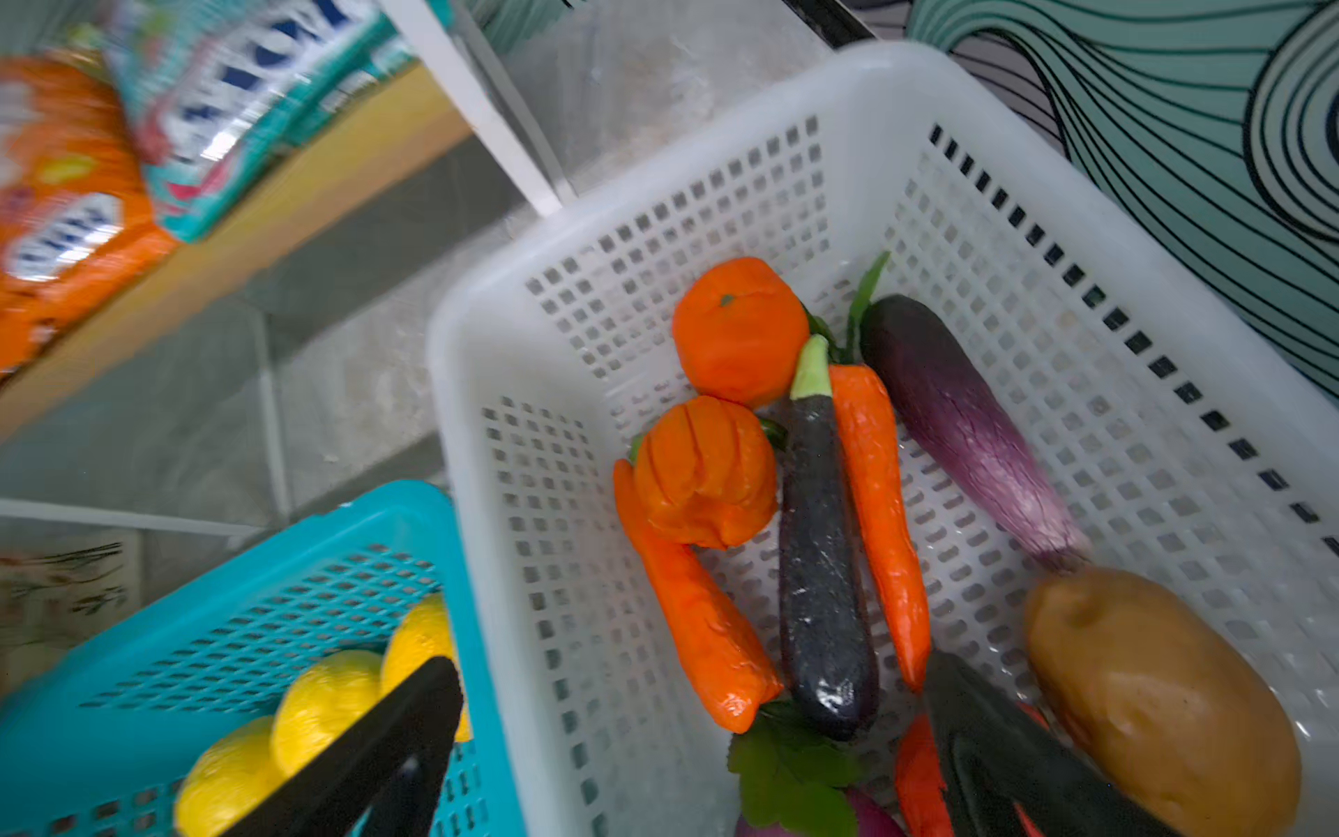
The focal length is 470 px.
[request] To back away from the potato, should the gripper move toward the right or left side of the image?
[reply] left
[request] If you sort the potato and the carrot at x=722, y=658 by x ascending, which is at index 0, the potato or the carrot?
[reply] the carrot
